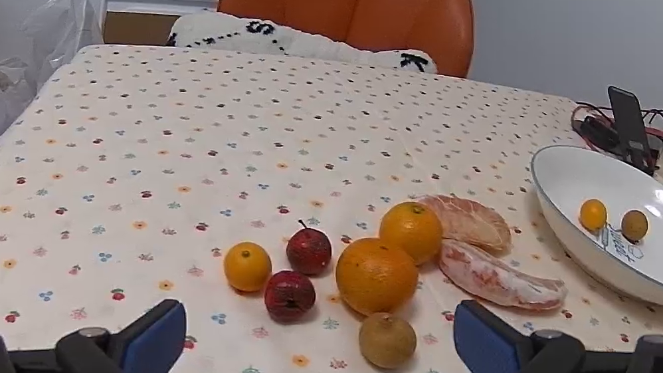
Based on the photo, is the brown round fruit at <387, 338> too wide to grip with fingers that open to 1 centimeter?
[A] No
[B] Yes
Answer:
B
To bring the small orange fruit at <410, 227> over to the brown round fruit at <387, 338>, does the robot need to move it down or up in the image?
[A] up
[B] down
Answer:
B
